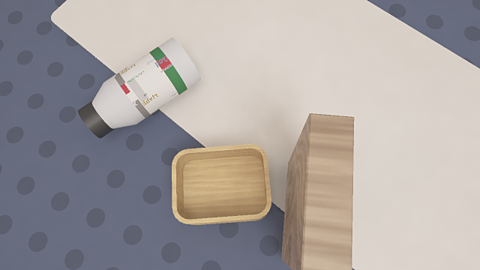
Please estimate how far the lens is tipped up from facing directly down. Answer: 17°
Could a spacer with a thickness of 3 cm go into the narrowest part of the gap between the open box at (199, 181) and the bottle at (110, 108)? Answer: Yes
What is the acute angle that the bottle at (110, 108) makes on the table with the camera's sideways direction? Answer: 37°
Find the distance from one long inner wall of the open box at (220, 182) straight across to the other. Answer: 5 cm
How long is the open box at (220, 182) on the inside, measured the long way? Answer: 7 cm
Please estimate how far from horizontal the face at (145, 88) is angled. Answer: 34°
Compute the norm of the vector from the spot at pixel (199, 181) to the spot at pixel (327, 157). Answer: 15 cm
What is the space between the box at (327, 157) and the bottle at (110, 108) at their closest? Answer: 10 cm
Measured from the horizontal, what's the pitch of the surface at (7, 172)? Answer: 0°
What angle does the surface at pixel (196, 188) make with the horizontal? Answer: 0°
